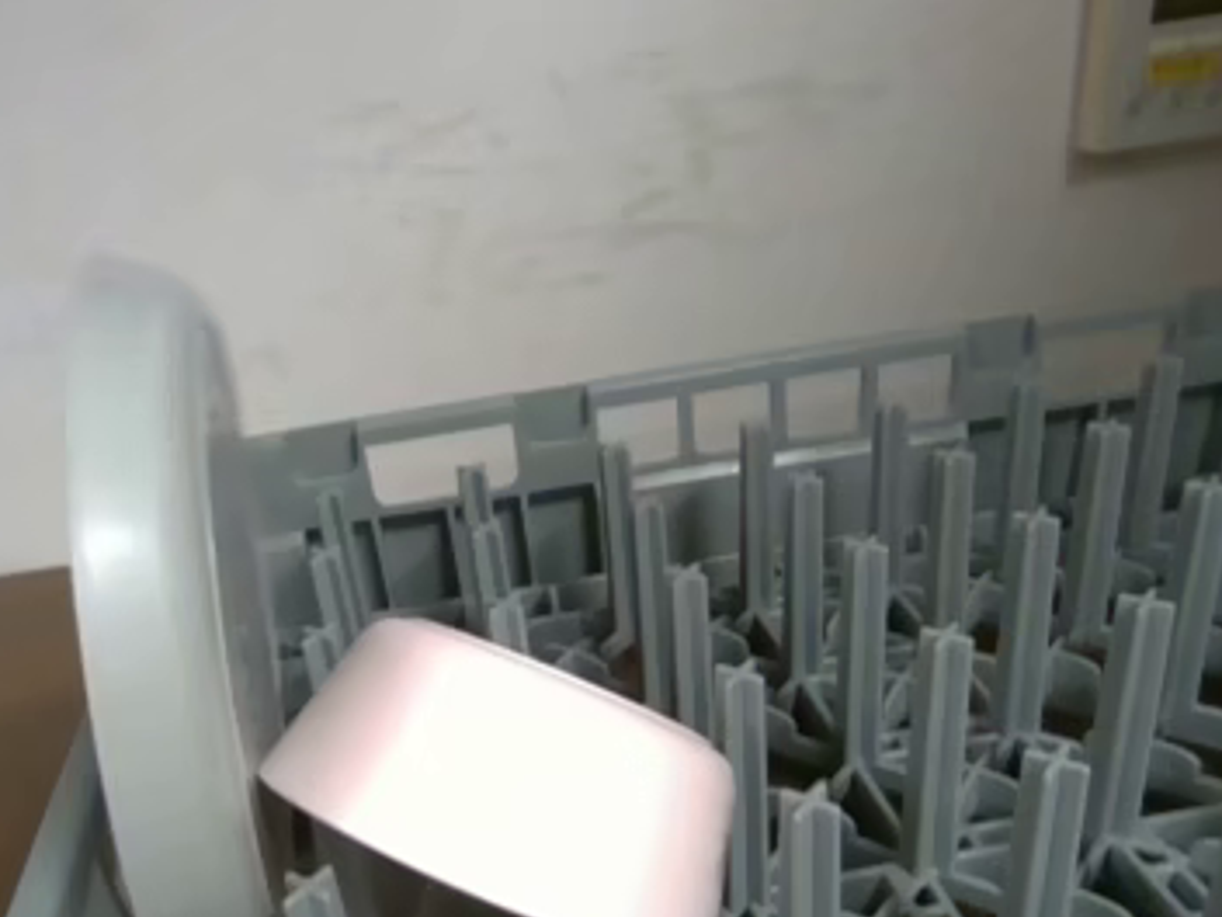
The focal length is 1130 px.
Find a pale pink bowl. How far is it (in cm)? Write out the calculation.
Pixel: (477, 762)
Endpoints: (317, 698), (719, 870)
Size in the image = √((719 - 317)² + (870 - 698)²) = 437 px
Physical size ≈ 10.0 cm
Depth = focal length × physical size / size in the image = 1130 × 10.0 / 437 = 25.9 cm
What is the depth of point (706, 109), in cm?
55.0
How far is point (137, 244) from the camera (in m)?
0.56
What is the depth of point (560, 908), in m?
0.23
